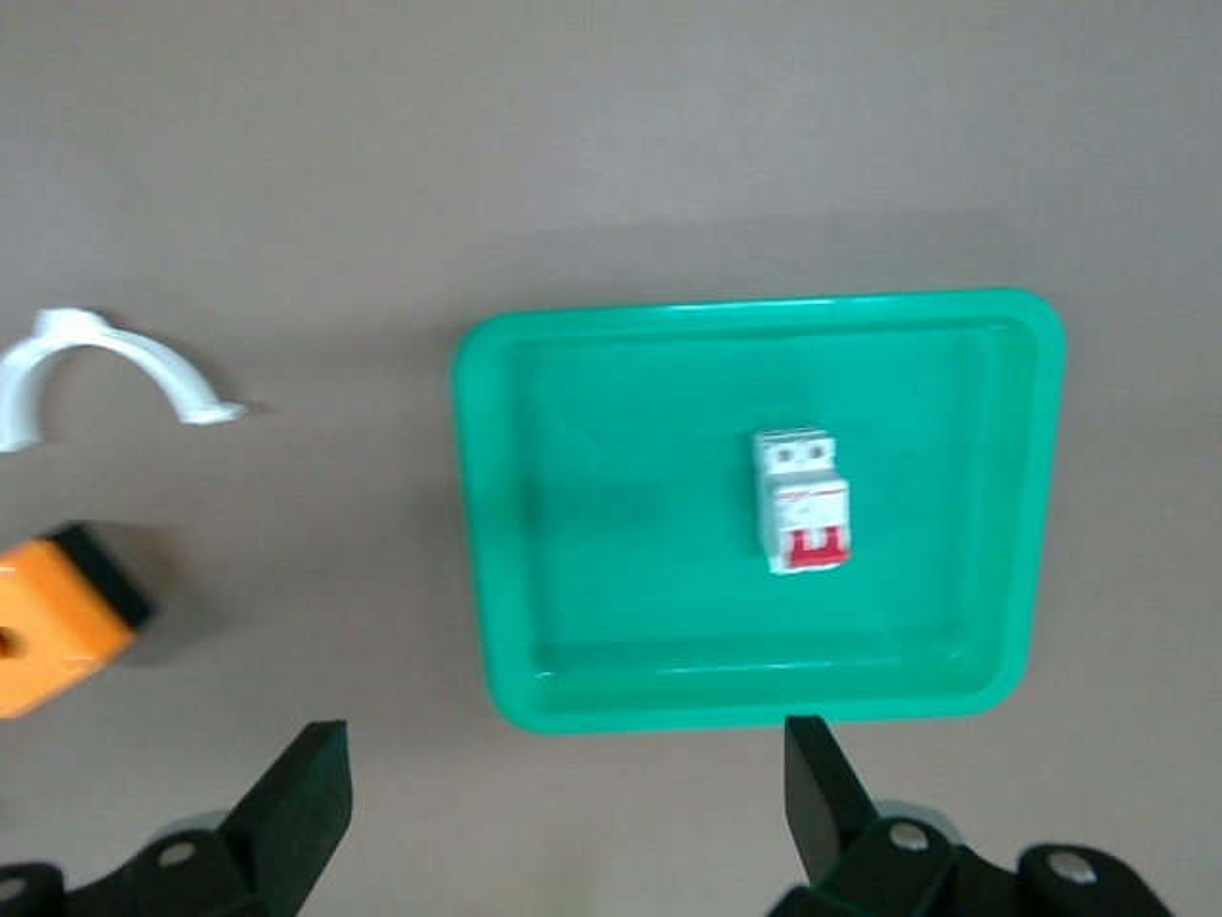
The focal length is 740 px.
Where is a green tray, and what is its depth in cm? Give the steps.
Location: (634, 610)
Edge pixels: (469, 527), (1045, 499)
Size in the image = sqrt((1045 - 469)^2 + (527 - 499)^2) = 577 px
True size: about 33.7 cm
Depth = focal length * true size / size in the image = 740 * 33.7 / 577 = 43.2 cm
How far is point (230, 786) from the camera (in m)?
0.52
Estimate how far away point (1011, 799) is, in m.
0.52
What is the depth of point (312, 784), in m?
0.13
